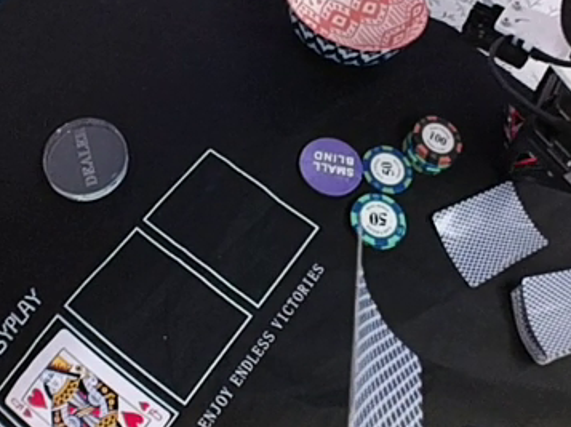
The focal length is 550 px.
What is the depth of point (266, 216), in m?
0.365
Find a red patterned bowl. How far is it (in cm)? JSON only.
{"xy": [357, 10], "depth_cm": 45.8}
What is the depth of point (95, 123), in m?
0.353
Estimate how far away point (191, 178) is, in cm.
36.2
